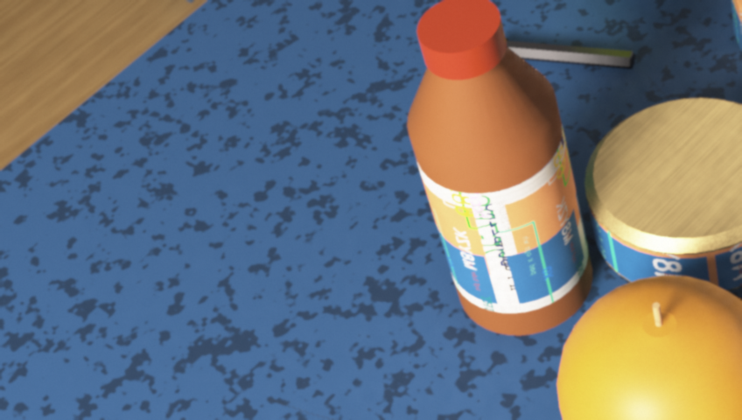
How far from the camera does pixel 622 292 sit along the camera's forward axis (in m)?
0.569

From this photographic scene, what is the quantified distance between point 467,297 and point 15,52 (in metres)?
1.768

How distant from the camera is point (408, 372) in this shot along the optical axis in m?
0.654

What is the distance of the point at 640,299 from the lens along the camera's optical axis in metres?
0.560

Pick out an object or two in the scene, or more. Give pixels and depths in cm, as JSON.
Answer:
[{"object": "bottle", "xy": [497, 174], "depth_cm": 58.4}]

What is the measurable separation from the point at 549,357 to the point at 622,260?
49 mm

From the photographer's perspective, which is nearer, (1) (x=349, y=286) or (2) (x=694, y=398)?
(2) (x=694, y=398)

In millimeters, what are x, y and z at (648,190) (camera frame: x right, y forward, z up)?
(111, 642, 8)

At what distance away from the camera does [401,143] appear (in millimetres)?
744

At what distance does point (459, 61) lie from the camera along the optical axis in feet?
1.842

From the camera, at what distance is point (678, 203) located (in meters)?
0.634

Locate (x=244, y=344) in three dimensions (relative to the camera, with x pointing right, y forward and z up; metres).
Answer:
(-0.054, 0.685, -0.057)

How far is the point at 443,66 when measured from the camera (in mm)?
565

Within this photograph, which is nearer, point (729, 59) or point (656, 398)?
point (656, 398)

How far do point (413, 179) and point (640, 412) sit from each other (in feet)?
0.708

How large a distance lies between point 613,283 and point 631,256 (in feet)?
0.080

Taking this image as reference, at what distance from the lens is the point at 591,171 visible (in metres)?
0.658

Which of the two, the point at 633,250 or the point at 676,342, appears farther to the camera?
the point at 633,250
